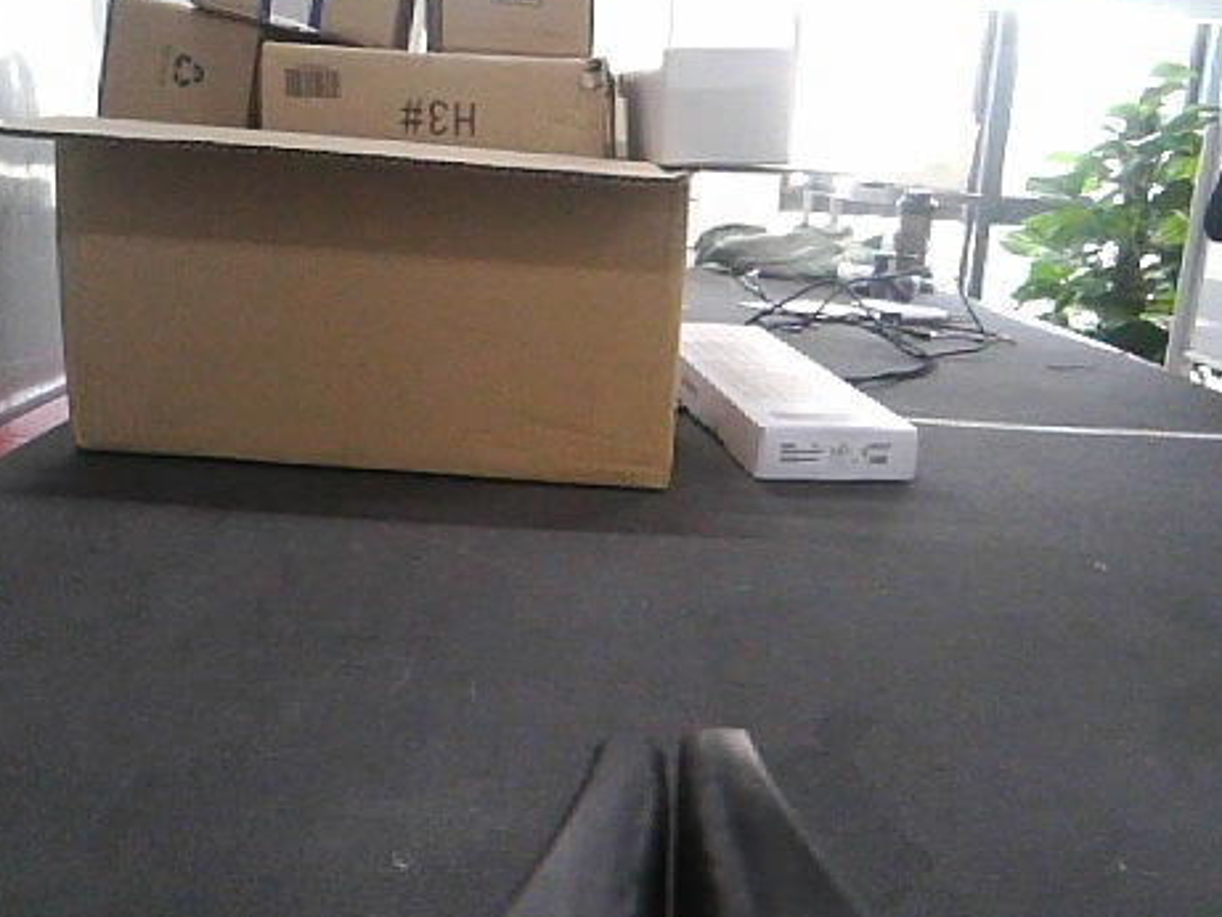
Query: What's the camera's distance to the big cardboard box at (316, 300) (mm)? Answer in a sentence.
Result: The big cardboard box at (316, 300) appears at a camera distance of 946 millimetres.
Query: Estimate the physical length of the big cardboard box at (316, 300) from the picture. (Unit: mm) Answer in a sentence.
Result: Tip to tip, the big cardboard box at (316, 300) measures about 439 millimetres.
